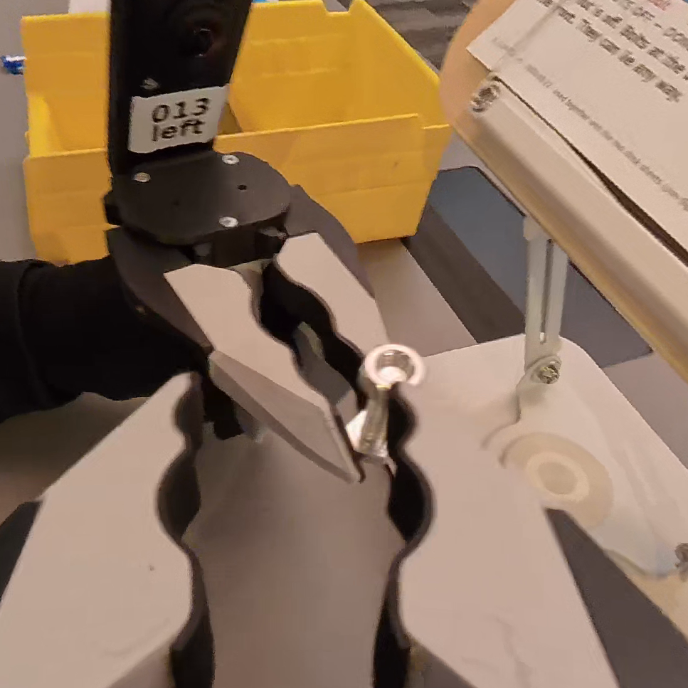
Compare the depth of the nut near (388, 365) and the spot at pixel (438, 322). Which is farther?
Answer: spot at pixel (438, 322)
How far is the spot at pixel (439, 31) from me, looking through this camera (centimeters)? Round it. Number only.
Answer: 277
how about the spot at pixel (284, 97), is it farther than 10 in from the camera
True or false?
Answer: True
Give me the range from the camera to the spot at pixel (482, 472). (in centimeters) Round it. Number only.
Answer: 10
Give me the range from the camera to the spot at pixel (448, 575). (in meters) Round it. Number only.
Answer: 0.08
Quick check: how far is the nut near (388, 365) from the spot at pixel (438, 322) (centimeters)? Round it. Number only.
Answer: 27
